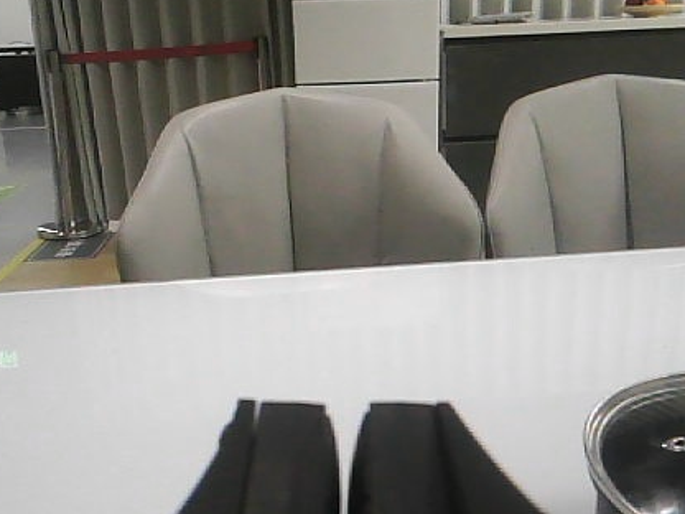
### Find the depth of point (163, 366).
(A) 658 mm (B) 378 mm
(A) 658 mm

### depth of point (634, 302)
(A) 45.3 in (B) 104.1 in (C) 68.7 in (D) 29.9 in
(D) 29.9 in

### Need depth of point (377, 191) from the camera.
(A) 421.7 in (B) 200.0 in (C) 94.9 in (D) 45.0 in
(D) 45.0 in

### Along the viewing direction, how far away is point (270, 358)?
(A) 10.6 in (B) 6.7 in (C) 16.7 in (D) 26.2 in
(D) 26.2 in

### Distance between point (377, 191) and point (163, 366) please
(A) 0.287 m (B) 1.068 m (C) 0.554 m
(C) 0.554 m

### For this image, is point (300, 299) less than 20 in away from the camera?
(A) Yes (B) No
(B) No

